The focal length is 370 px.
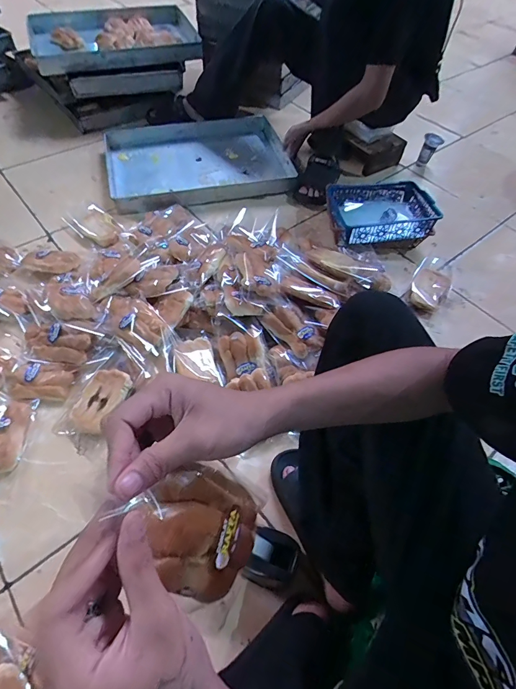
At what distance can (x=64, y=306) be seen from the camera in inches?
33.59

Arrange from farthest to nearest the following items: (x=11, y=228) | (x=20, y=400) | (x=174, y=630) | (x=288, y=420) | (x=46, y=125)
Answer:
(x=46, y=125)
(x=11, y=228)
(x=20, y=400)
(x=288, y=420)
(x=174, y=630)

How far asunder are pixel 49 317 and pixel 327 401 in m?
0.771

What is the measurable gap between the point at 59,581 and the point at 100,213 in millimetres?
1143

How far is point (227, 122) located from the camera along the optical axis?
1.411 metres

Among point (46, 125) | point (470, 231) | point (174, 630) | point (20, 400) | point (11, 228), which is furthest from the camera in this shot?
point (46, 125)

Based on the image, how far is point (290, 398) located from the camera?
12.54 inches

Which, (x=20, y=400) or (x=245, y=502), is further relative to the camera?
(x=20, y=400)

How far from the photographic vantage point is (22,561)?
25.15 inches

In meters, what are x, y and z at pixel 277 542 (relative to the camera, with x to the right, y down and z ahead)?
(0.032, 0.320, 0.600)

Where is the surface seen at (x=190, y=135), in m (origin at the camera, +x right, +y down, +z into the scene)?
(-0.251, -0.782, 1.387)

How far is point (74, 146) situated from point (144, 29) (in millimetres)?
596

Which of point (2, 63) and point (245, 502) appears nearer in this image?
point (245, 502)

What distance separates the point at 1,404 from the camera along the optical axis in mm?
782

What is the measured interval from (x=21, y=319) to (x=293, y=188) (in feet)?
2.954

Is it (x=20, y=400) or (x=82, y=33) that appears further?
(x=82, y=33)

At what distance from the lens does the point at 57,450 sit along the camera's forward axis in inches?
29.54

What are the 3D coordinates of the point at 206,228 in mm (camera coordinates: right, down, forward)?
(-157, -356, 1142)

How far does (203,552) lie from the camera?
0.284 m

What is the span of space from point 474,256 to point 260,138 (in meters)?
0.874

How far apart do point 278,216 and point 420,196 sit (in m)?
0.462

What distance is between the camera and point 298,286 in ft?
2.838

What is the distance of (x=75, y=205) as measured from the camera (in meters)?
1.185
